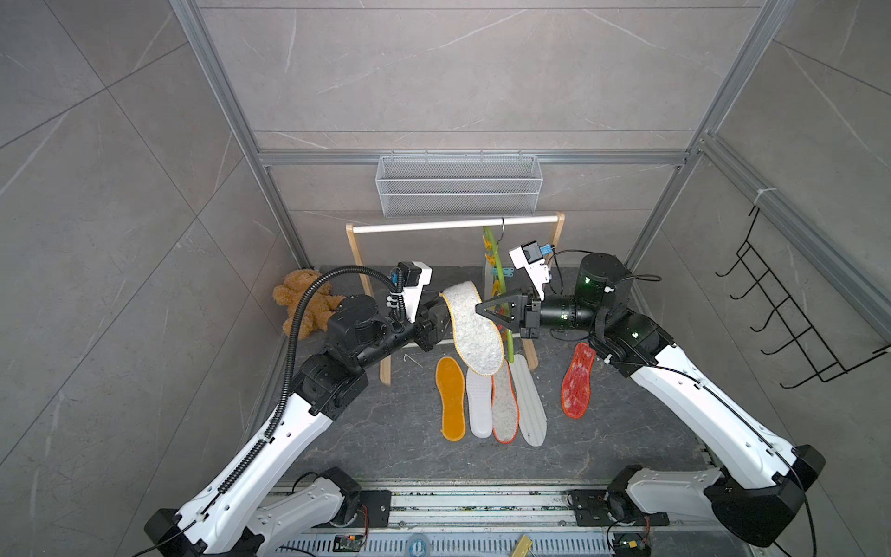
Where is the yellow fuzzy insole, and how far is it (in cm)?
(450, 377), 94.6 cm
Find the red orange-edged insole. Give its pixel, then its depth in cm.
(576, 390), 92.5 cm
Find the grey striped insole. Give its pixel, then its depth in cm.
(533, 424), 87.0 cm
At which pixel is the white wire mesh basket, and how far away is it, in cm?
(518, 188), 90.5 cm
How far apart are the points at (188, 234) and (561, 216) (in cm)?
78.0
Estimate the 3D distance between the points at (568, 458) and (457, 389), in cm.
32.0
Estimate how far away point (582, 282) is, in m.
0.48
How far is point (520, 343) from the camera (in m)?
1.03
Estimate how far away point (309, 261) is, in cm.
123.7
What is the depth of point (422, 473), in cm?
80.7
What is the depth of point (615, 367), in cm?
49.9
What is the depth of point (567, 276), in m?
1.21
